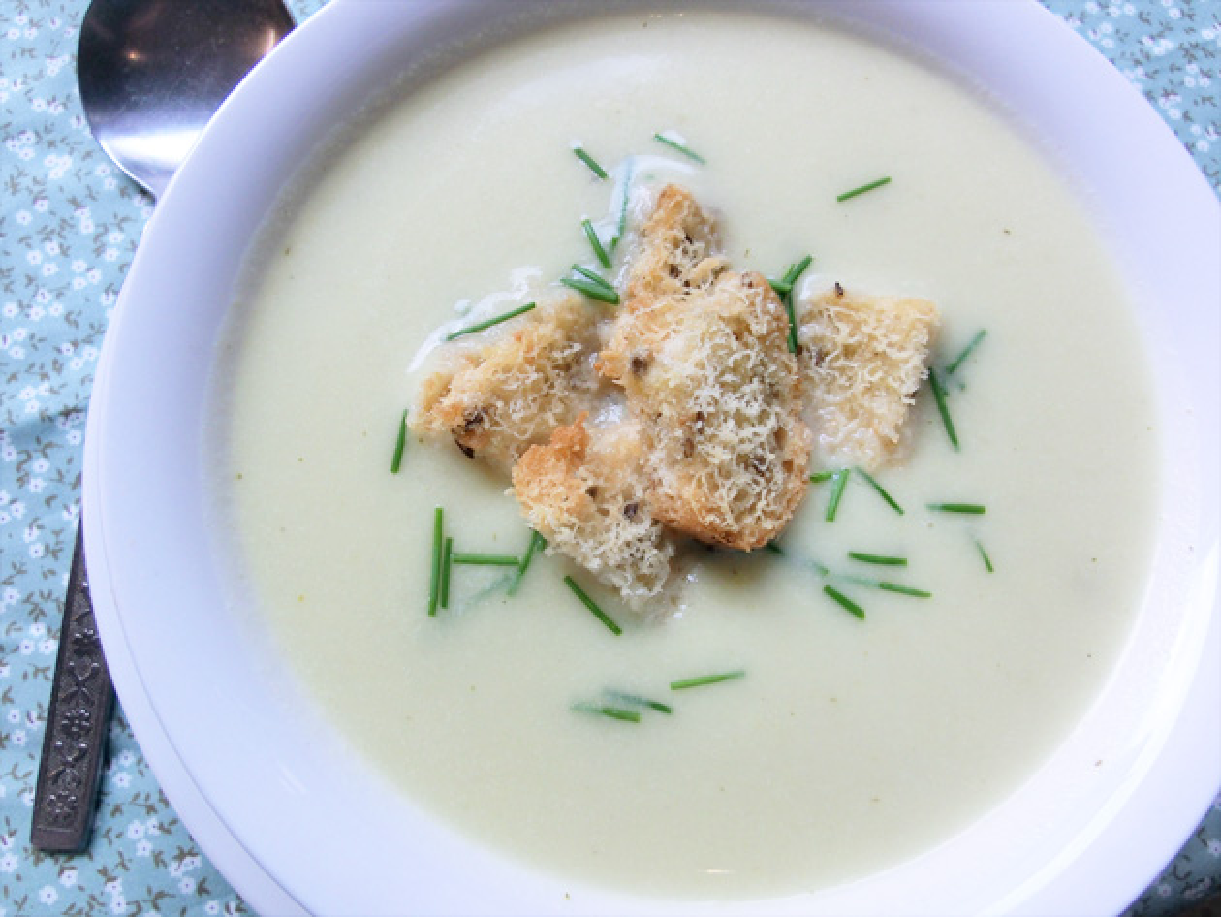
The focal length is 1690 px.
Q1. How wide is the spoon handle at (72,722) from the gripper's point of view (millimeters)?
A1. 12

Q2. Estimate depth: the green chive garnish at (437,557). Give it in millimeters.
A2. 320

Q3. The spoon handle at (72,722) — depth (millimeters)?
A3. 342

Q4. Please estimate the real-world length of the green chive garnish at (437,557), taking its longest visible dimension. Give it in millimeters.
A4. 20

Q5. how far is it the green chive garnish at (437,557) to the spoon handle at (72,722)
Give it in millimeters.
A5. 87

